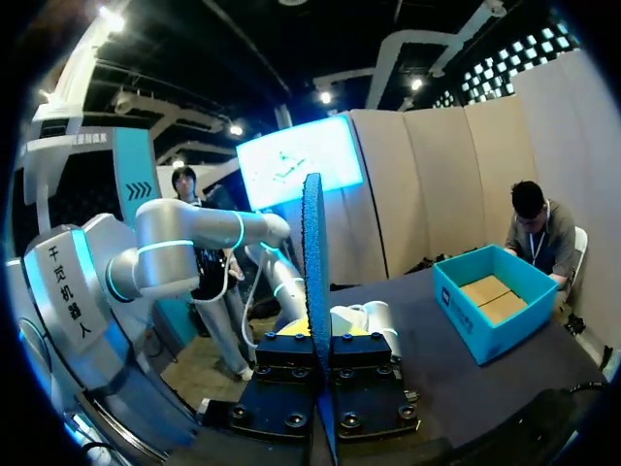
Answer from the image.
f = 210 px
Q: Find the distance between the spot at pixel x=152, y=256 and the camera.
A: 26.2 cm
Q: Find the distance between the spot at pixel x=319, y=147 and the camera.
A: 164.5 cm
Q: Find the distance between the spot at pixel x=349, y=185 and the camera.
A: 175.8 cm
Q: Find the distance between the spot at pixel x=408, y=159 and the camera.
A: 194.4 cm
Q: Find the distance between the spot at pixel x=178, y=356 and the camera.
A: 162.4 cm
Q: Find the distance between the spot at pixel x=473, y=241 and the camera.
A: 205.8 cm
